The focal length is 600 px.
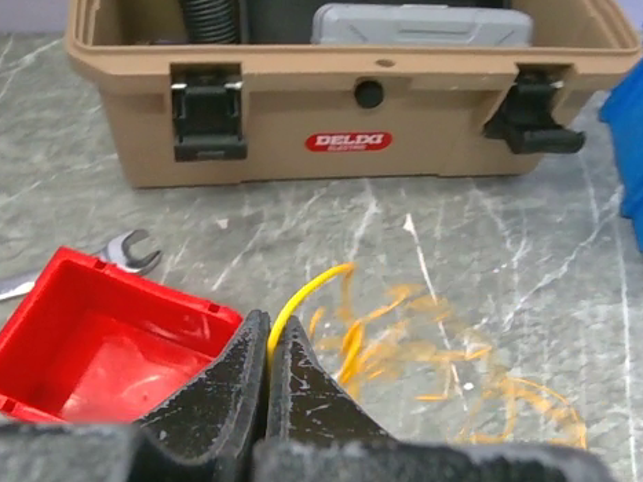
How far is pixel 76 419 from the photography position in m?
0.434

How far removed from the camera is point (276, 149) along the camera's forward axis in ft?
1.734

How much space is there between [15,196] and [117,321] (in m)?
0.164

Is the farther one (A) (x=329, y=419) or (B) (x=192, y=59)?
(B) (x=192, y=59)

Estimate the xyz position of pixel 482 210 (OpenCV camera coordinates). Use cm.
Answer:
(16.1, -3.1, 60.1)

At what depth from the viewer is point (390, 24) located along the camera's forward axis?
20.07 inches

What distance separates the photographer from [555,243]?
0.591 meters

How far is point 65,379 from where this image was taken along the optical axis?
17.65 inches

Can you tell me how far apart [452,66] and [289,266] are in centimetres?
21.6

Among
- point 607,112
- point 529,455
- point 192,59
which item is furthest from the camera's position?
point 607,112

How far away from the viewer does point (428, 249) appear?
56.6cm

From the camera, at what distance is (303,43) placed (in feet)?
1.976

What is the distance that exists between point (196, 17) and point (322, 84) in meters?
0.167

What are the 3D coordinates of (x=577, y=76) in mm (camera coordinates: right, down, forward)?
(198, -127, 467)

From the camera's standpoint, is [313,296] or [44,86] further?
[44,86]

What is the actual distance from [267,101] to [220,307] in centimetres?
16.7

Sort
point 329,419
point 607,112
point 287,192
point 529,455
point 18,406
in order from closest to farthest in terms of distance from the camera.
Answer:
point 529,455 → point 329,419 → point 18,406 → point 287,192 → point 607,112

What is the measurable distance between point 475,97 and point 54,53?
446mm

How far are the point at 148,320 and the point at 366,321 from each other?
0.603 feet

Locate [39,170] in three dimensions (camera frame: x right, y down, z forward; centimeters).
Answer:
(-26.6, -6.7, 55.2)

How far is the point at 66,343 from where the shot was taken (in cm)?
46.0

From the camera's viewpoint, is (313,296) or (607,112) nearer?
(313,296)

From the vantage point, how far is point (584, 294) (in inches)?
22.17
